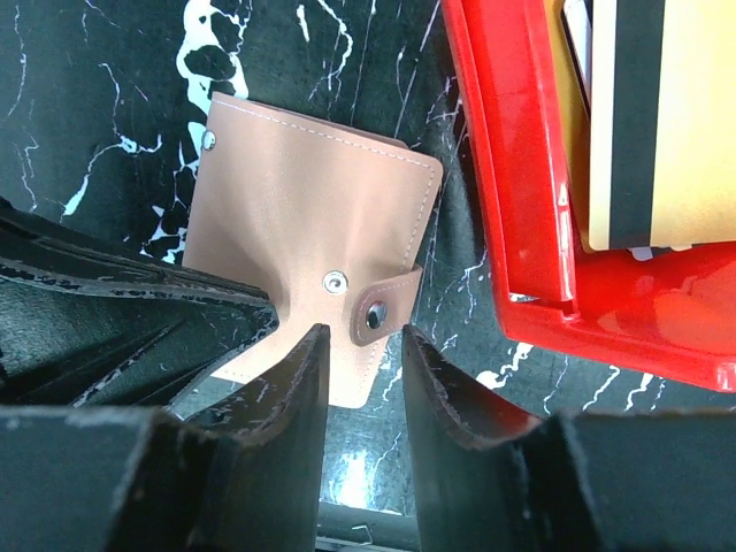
Query: Horizontal position check: is the wallet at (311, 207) right or left of the small red tray at (658, 316) in the image?
a) right
b) left
Result: b
Query: To reach the small red tray at (658, 316) in this image, which way should the wallet go vertically?
a) down
b) up
Result: a
